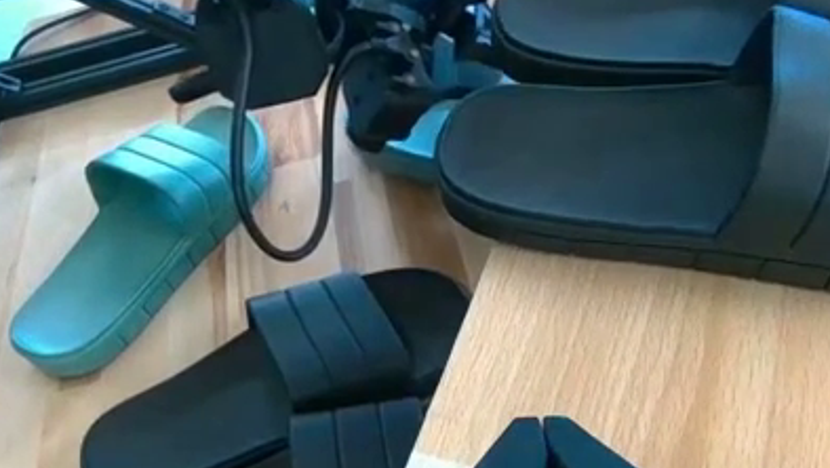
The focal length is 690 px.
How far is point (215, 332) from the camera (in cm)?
48.8
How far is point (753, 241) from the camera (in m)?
0.248
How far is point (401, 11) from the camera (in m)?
0.387
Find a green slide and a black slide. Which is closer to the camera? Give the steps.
Green slide: pixel (159, 180), depth: about 50.8 cm
Black slide: pixel (822, 176), depth: about 22.8 cm
Compare the depths: 22.8 < 50.8
Answer: black slide
